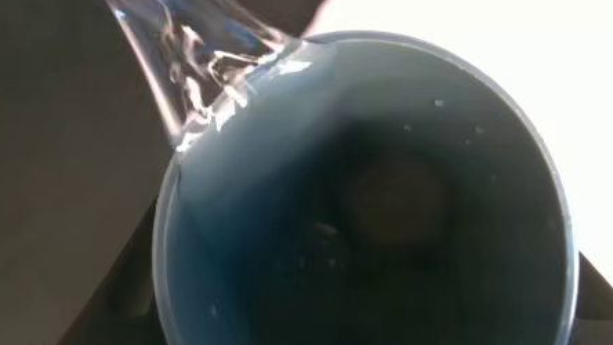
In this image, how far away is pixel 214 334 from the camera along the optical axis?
0.086 meters

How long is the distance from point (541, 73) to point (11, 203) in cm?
43.5

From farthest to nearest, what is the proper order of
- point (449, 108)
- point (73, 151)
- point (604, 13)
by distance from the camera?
1. point (604, 13)
2. point (73, 151)
3. point (449, 108)

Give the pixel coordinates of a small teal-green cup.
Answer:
[370, 247]

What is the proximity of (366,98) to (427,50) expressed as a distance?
2.1cm

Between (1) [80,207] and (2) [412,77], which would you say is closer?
(2) [412,77]

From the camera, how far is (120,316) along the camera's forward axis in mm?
78

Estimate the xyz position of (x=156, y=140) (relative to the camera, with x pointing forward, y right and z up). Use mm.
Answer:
(372, -123, 26)

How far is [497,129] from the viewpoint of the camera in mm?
84

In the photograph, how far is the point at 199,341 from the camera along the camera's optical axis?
0.077 meters

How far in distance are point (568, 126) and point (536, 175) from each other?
1.221 ft

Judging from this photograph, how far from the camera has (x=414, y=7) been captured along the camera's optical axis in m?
0.414

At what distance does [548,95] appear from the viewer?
399 millimetres

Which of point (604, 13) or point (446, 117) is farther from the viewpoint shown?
point (604, 13)

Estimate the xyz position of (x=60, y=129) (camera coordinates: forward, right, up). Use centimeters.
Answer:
(28.8, -15.7, 2.7)

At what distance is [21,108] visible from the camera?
0.274m

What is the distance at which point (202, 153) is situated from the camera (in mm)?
80
